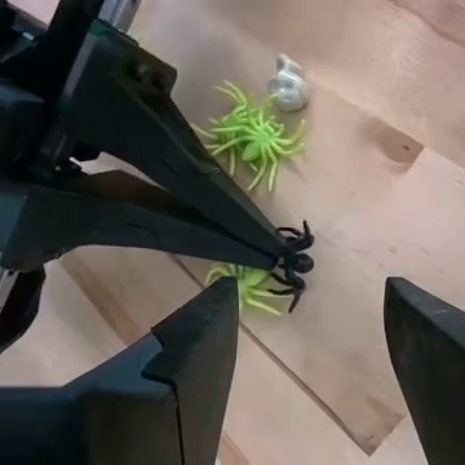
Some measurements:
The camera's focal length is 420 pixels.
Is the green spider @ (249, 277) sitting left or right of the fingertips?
left

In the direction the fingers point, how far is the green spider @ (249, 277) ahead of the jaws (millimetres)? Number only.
38

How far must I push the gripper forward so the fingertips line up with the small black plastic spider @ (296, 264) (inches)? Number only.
1.3

